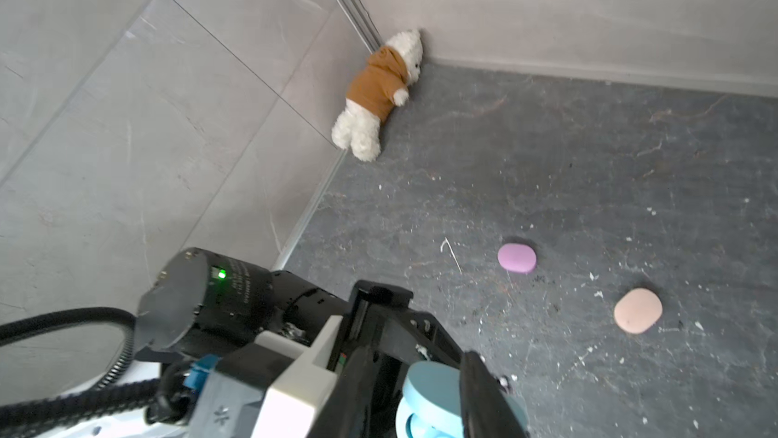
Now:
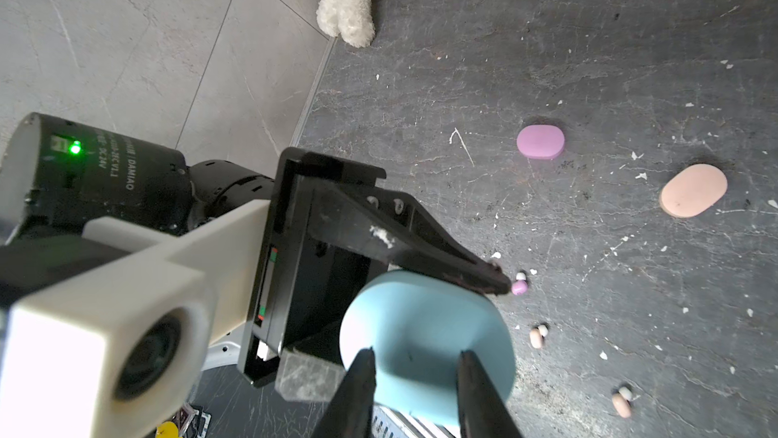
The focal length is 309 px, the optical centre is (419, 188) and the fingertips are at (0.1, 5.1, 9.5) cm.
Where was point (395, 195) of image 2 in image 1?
[424, 316]
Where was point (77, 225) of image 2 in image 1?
[216, 329]
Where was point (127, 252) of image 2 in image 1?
[291, 358]
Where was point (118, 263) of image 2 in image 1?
[294, 365]
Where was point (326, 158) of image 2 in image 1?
[382, 289]
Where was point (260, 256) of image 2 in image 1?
[330, 357]
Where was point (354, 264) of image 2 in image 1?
[389, 366]
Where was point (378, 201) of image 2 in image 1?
[416, 323]
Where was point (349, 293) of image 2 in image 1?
[383, 385]
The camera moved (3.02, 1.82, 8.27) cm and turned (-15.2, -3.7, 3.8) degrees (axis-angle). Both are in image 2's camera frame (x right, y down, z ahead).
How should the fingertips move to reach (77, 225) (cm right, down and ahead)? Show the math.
In image 1: (216, 329)
Lens distortion: small
Corrected for the turn = (216, 329) rotated by (15.2, 3.7, -3.8) degrees = (264, 246)
Shift in x = 264 - 77 = 187 px
Pixels from centre = 264 - 419 = -155 px
Depth = (focal length × move right - pixels from centre × move ahead) / shift = (309 × 3.02 - (-155) × 8.27) / 187 = (933.18 - (-1281.85)) / 187 = 2215.03 / 187 = 11.8 cm
Right of the camera = (x - centre x) × depth / focal length = (77 - 419) × 11.8 / 309 = -13.1 cm
Down from the camera = (y - centre y) × depth / focal length = (225 - 188) × 11.8 / 309 = 1.4 cm
From the fingertips = (right, down, depth) - fingertips = (-13.1, 1.4, 11.8) - (0.1, 5.1, 9.5) = (-13.2, -3.7, 2.3) cm
Between the fingers? no
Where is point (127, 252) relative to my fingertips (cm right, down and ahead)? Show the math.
In image 1: (291, 358)
Lens distortion: small
Corrected for the turn = (291, 358) rotated by (15.2, 3.7, -3.8) degrees = (333, 267)
Shift in x = 333 - 127 = 206 px
Pixels from centre = 333 - 419 = -86 px
Depth = (focal length × move right - pixels from centre × move ahead) / shift = (309 × 3.02 - (-86) × 8.27) / 206 = (933.18 - (-711.22)) / 206 = 1644.4 / 206 = 8.0 cm
Right of the camera ≈ -7.5 cm
Down from the camera ≈ 1.5 cm
From the fingertips = (right, down, depth) - fingertips = (-7.5, 1.5, 8.0) - (0.1, 5.1, 9.5) = (-7.6, -3.6, -1.5) cm
Between the fingers? no
